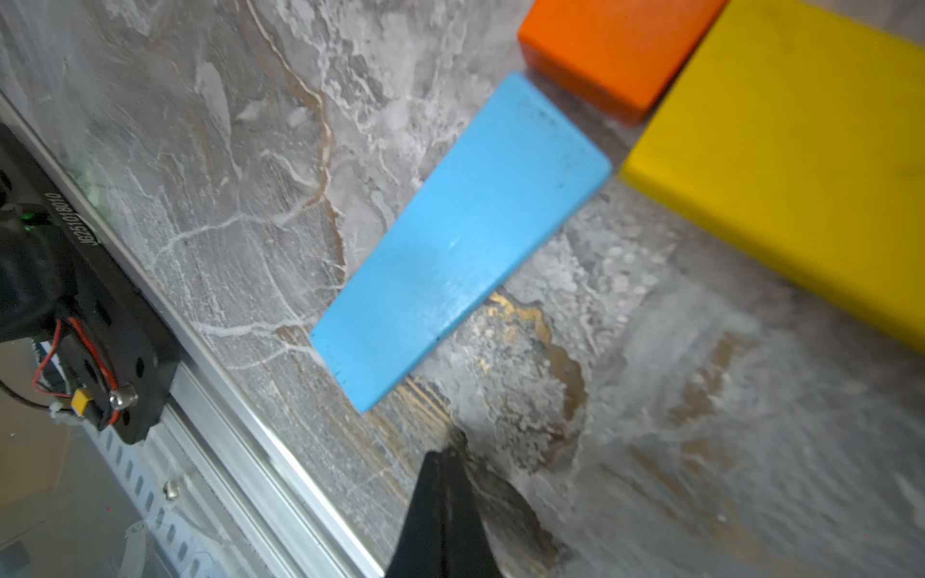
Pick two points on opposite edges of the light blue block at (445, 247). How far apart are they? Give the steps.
Real size ≈ 2.8 cm
Endpoints: (405, 208), (491, 292)
Apparent size = √((491 - 405)² + (292 - 208)²) = 120 px
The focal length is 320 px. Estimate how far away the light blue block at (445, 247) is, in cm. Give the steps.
Distance = focal length × real size / apparent size = 320 × 2.8 / 120 = 7.5 cm
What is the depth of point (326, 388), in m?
0.117
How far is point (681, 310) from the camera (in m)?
0.071
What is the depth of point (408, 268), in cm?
8.1
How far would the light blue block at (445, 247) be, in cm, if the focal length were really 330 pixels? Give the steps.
Distance = focal length × real size / apparent size = 330 × 2.8 / 120 = 7.7 cm
